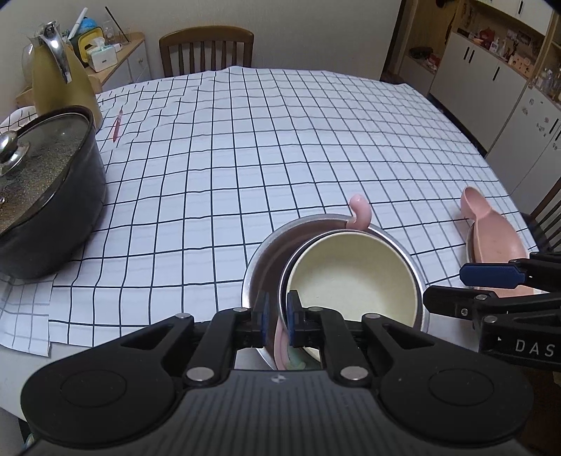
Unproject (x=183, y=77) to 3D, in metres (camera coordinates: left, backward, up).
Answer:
(0.250, -0.574, 0.413)

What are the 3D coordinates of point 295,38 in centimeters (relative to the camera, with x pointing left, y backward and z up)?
(-8.7, -103.6, 96.4)

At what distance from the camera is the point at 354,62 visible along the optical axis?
3.885ft

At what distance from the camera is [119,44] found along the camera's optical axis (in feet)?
2.329

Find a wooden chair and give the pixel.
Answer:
(207, 35)

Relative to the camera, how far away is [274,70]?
624mm

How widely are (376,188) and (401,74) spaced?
10.232ft

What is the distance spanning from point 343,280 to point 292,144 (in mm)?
293

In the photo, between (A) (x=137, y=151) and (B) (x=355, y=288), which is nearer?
(B) (x=355, y=288)

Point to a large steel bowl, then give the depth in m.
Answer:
(259, 267), 0.244 m

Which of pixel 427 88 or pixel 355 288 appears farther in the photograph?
pixel 427 88

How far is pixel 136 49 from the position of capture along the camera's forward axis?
76.9cm

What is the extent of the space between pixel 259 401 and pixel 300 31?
1.406m

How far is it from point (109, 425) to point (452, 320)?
0.359 m

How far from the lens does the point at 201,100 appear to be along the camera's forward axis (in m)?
0.506

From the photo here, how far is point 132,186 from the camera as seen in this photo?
0.356m

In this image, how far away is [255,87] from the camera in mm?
552

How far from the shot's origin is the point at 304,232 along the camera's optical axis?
27.3cm

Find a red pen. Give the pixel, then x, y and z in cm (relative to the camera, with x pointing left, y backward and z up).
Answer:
(116, 128), at (33.5, -43.8, 21.8)

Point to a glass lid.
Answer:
(44, 158)

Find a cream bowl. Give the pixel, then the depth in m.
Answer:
[354, 277], 0.215 m

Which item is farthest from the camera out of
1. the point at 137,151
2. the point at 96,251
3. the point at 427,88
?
the point at 427,88

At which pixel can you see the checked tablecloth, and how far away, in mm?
(281, 140), 437 mm
